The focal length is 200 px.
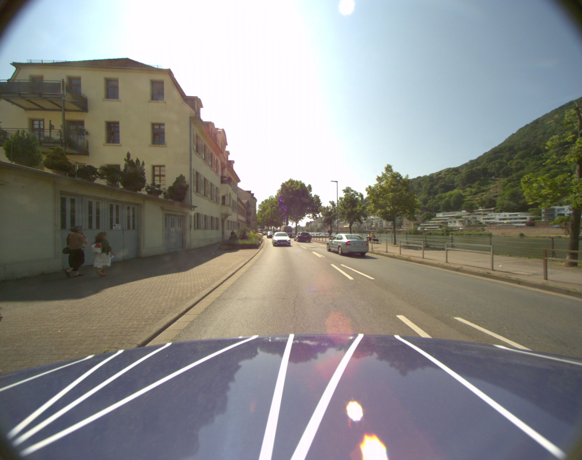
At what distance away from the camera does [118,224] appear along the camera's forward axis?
10.7 meters

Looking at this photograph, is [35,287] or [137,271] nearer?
[35,287]

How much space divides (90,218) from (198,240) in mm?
9528

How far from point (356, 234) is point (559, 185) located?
975 inches

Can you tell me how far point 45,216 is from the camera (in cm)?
753

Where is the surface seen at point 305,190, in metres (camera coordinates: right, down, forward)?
(3.15, -10.24, 50.11)

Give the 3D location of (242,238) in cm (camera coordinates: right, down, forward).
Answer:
(-484, 64, 1990)

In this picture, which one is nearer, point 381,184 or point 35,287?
point 35,287

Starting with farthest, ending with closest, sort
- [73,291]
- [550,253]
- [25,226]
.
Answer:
[550,253] > [25,226] > [73,291]

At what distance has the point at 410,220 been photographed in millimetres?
19878

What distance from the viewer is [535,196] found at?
8665mm

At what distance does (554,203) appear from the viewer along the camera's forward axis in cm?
789

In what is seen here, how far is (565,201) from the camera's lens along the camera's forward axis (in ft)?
25.9

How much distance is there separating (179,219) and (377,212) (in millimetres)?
17905

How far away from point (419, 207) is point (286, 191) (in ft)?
114

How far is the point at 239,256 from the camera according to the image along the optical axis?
13.3m

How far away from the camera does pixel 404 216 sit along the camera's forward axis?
19.9 meters

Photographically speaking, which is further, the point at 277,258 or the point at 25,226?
the point at 277,258

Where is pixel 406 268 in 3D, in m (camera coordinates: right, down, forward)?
(5.87, 1.85, 10.46)

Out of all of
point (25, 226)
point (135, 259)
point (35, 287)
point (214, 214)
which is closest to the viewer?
point (35, 287)

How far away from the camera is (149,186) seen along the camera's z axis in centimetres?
1657

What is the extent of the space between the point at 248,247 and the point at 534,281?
16.1 m

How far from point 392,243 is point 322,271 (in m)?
16.5
